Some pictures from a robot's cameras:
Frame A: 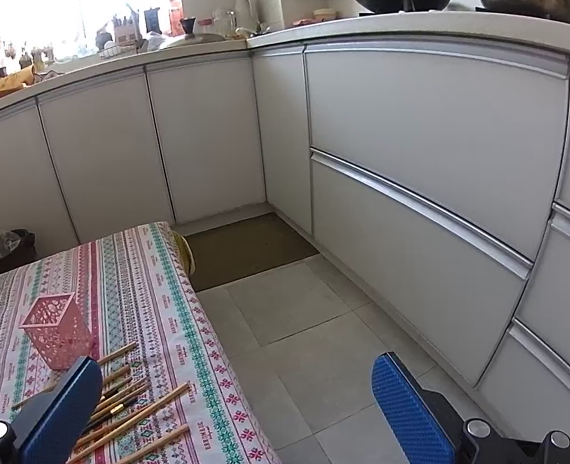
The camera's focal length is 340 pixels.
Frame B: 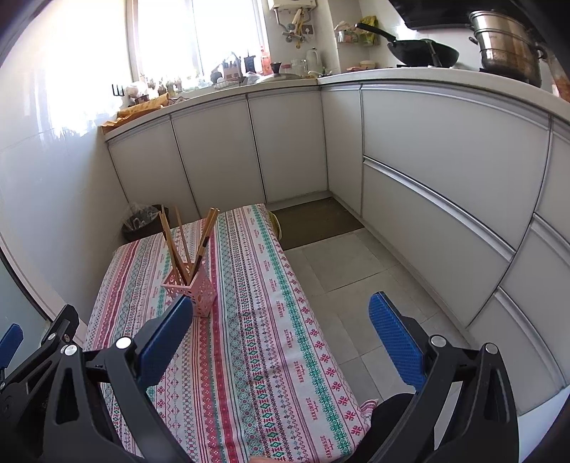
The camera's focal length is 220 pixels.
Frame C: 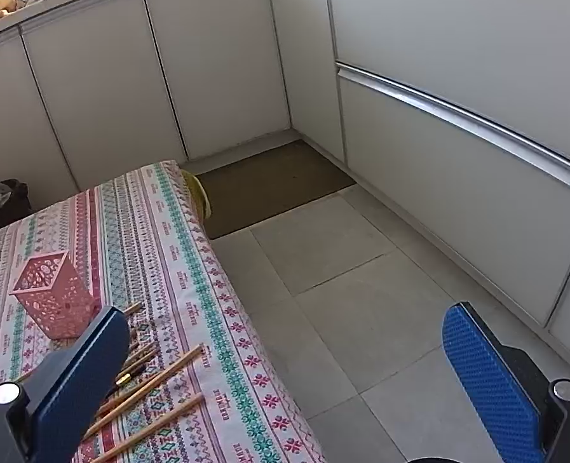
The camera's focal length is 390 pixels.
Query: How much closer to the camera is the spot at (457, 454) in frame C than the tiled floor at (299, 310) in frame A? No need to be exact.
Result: 43 cm
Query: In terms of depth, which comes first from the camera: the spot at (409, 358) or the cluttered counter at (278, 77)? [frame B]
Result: The spot at (409, 358)
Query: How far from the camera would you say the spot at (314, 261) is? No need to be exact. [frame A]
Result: About 119 cm
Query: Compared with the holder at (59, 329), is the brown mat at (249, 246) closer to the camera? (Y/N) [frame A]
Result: N
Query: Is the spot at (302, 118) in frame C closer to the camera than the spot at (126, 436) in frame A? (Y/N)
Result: N
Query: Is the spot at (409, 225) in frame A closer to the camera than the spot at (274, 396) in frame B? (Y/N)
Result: N
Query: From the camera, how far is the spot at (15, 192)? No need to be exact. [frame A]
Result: About 93 cm
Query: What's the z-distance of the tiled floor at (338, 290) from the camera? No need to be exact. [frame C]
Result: About 88 cm
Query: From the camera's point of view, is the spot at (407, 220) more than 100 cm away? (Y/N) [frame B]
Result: N
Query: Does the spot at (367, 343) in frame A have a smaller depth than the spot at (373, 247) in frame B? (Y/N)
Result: Y
